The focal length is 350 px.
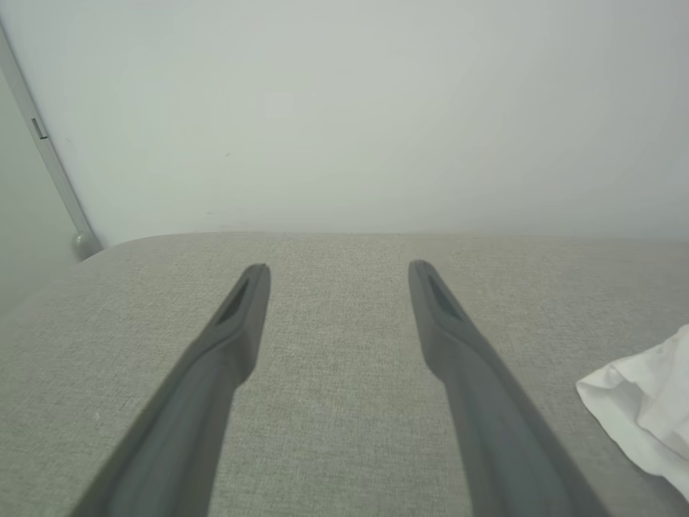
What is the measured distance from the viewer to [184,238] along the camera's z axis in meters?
0.439

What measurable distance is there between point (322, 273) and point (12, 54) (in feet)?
2.146

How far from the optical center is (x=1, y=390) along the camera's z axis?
0.791 feet

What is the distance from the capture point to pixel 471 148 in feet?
1.706

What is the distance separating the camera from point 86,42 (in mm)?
519

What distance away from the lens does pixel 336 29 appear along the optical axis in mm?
465

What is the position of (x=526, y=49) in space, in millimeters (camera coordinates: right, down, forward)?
(243, -279, 443)

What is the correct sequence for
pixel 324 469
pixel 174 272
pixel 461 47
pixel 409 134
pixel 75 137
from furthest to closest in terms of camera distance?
pixel 75 137 > pixel 409 134 > pixel 461 47 > pixel 174 272 > pixel 324 469

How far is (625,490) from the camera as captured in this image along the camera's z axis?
15.2 cm

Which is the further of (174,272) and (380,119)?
(380,119)

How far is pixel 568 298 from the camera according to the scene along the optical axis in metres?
0.263

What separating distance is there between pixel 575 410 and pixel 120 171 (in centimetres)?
73.4

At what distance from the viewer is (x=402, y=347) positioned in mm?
240

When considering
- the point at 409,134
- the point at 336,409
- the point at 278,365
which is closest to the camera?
the point at 336,409

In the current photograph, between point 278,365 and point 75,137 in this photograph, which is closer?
point 278,365

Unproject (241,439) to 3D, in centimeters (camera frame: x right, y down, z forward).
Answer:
(-5.7, 10.0, 19.7)

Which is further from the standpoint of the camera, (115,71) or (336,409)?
(115,71)

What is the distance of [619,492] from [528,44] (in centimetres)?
50.1

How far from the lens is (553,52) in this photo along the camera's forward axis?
1.442ft

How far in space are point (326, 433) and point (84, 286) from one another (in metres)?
0.304

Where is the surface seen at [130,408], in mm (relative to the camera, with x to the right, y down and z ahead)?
(-134, 94, 223)

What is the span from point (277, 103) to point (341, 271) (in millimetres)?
333

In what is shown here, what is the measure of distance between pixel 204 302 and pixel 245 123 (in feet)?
1.158
